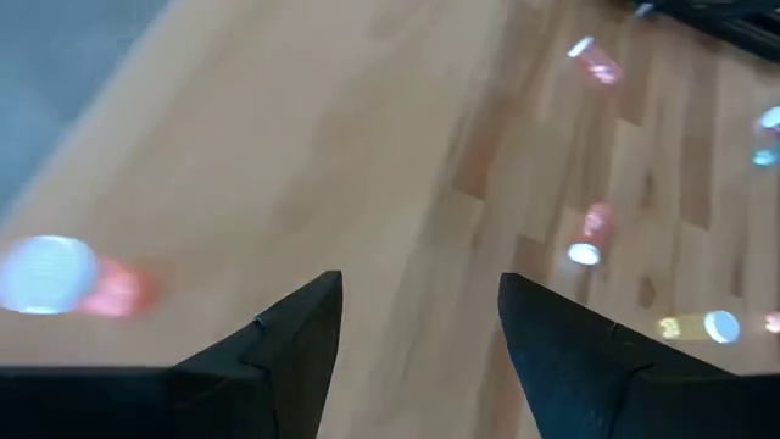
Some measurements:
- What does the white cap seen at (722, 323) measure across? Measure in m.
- Close to 0.029 m.
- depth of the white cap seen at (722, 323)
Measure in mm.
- About 340 mm from the camera.
